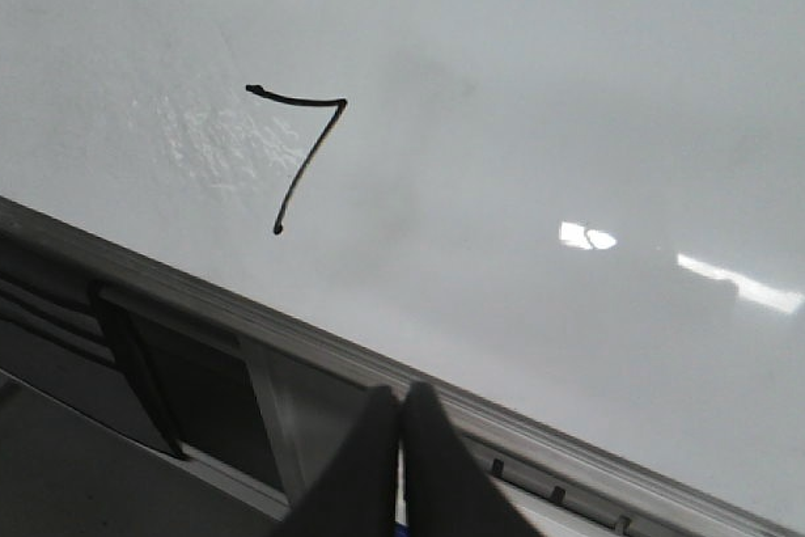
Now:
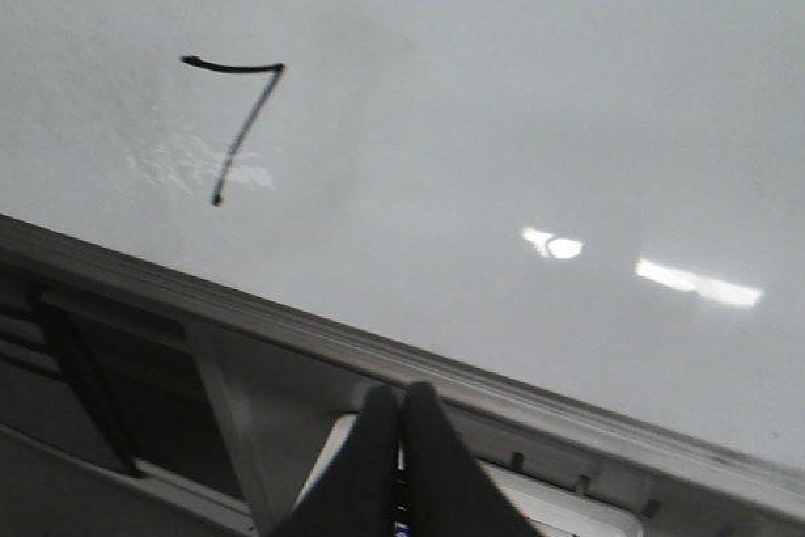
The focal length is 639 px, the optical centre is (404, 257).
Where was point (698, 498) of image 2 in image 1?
out of view
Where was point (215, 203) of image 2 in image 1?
[276, 232]
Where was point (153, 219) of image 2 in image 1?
[213, 242]
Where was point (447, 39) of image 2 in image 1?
[514, 87]
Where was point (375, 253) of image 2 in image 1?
[428, 294]
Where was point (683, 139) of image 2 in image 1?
[757, 207]
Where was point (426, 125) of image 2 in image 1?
[487, 171]
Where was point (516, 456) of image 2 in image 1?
[557, 490]
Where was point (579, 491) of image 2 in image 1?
[618, 530]
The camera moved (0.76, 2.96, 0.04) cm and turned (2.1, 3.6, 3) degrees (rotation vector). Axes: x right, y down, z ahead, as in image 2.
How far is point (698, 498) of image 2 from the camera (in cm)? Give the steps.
Match in image 1: out of view, so can't triangulate
Depth ≈ 26.2 cm
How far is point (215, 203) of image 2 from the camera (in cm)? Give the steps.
Match in image 1: (276, 232)
Lens distortion: small
Without the rotation = (276, 232) rotated by (-2.1, -3.6, -3) degrees = (233, 263)
Shift in y = 263 − 203 = 60 px
Pixels from centre = 263 − 257 = 6 px
Depth = (focal length × move down − pixels from centre × move ahead) ÷ shift = (639 × 2.96 − 6 × 0.04) ÷ 60 = (1891.44 − 0.24) ÷ 60 = 1891.2 ÷ 60 = 31.5 cm
